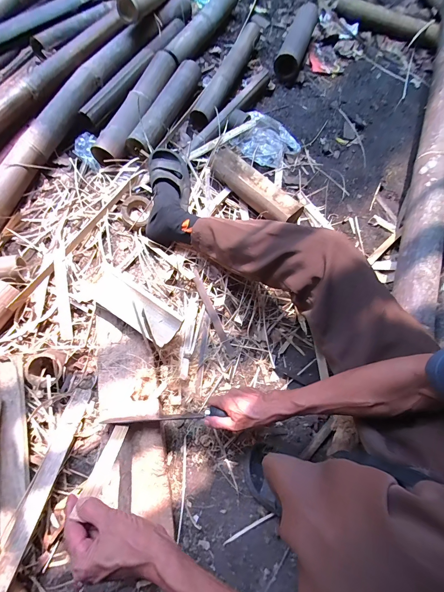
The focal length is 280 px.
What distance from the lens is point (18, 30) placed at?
2.993ft

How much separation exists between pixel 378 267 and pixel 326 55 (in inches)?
36.59

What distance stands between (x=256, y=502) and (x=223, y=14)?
5.306 ft

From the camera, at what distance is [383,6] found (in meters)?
1.226

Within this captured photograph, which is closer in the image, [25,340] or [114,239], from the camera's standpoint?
[25,340]

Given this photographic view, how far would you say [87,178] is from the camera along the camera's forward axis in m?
0.796

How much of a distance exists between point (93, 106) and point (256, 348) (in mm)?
858

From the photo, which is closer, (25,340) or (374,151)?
(25,340)

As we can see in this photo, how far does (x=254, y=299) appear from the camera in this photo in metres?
0.697

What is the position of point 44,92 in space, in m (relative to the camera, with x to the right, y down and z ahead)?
(-0.521, -0.597, 0.818)

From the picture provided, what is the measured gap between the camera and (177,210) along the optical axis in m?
0.686

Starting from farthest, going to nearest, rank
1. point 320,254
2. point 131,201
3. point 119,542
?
point 131,201 → point 320,254 → point 119,542

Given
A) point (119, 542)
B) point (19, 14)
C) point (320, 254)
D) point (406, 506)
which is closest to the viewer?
point (406, 506)

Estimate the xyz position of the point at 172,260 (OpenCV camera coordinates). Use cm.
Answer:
(-12.4, -8.9, 70.0)

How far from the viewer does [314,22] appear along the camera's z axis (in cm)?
111.5

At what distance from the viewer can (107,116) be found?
855mm

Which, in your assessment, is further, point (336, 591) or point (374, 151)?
point (374, 151)

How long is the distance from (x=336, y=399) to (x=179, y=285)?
1.461ft

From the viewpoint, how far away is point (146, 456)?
54.4 centimetres

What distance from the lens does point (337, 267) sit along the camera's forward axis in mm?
455

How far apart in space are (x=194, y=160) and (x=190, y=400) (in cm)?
68.3

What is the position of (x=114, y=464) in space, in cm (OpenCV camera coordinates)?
(-20.9, 32.6, 54.3)

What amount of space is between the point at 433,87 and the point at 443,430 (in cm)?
104.4
